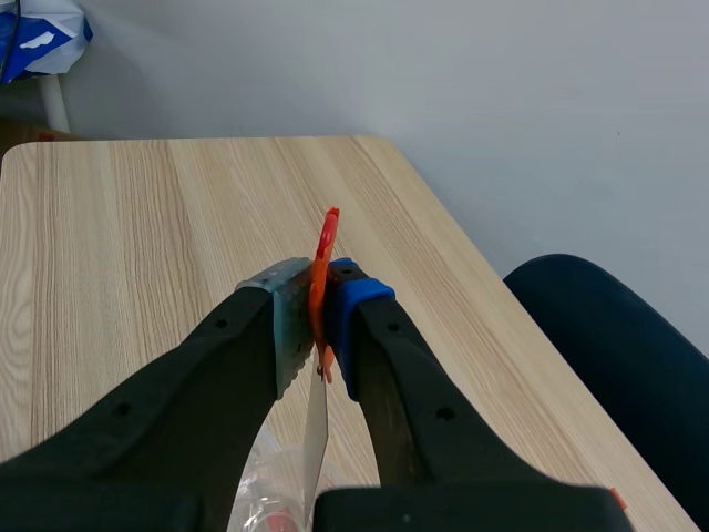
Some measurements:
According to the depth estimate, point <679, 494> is 47 centimetres from the camera.
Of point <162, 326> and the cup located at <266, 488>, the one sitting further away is point <162, 326>.
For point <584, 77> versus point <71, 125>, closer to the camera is point <584, 77>.
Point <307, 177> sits 68 centimetres from the camera.
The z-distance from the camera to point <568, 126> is 75 centimetres.
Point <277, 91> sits 79 centimetres from the camera.
